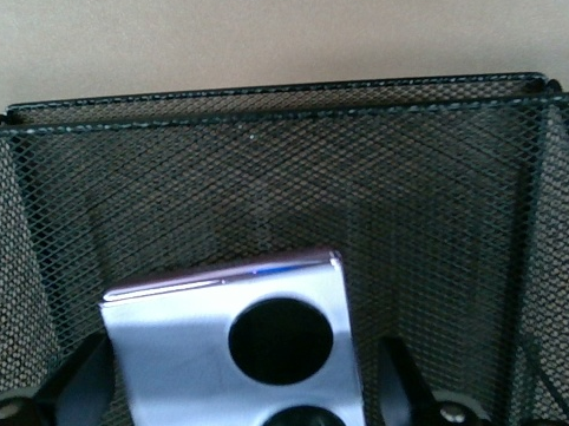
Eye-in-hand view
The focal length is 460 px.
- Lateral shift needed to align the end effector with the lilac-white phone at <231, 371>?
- 4 millimeters to the left
